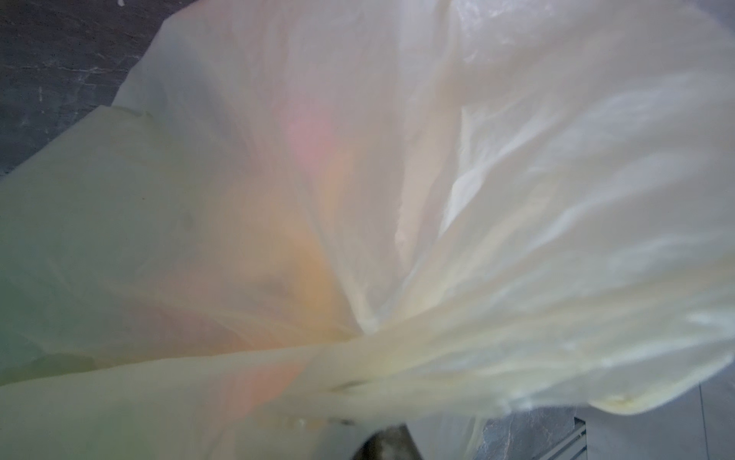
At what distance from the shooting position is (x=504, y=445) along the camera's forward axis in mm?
393

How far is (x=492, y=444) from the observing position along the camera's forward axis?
1.235 ft

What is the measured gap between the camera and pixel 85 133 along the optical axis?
16.9cm

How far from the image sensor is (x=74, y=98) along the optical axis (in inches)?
6.59

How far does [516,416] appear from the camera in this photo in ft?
1.38

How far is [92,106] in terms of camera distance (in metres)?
0.17

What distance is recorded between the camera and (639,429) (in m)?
0.54

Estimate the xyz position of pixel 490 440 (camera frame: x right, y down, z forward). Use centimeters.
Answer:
(18.2, 30.3, 37.6)

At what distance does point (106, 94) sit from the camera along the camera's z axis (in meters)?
0.18

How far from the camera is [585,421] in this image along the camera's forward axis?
22.90 inches
